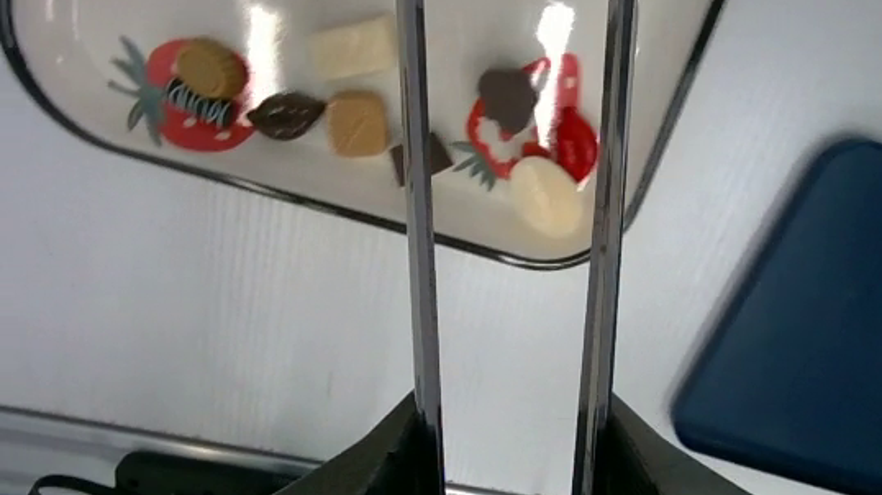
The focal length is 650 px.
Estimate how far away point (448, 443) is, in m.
0.37
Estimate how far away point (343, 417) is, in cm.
35.4
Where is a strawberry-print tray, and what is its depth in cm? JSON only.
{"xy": [104, 4], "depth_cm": 25.2}
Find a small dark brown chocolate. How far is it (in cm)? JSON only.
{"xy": [509, 94], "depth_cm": 26.2}
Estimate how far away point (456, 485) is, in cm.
38.2
